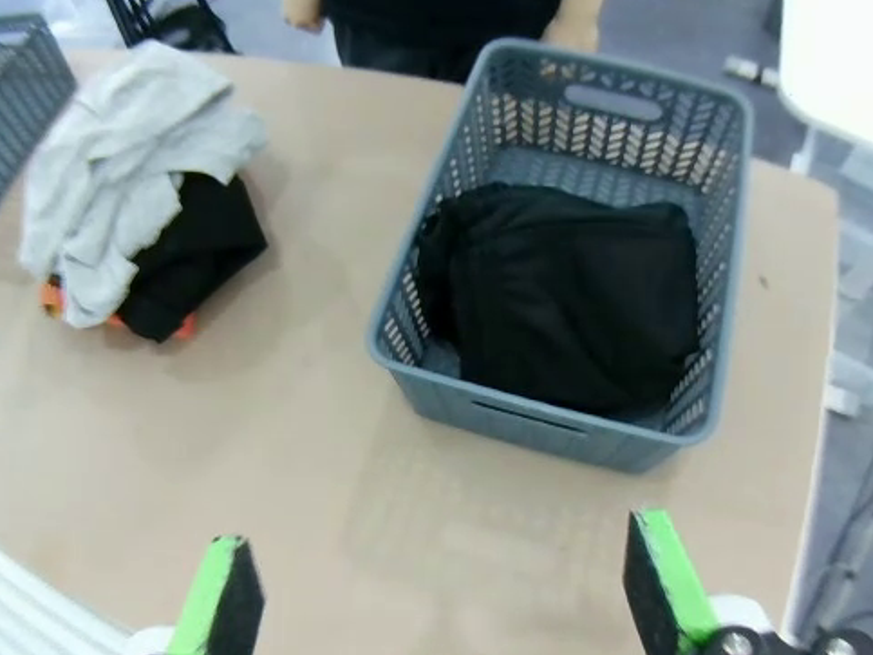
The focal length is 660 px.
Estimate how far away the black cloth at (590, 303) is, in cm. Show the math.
Actual size ≈ 19.4 cm
Edges: (418, 283), (696, 316)
Apparent size = √((696 − 418)² + (316 − 283)²) = 280 px
Distance from the camera = focal length × actual size / apparent size = 660 × 19.4 / 280 = 45.7 cm
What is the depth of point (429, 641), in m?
0.45
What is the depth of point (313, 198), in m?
0.60
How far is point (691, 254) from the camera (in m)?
0.44
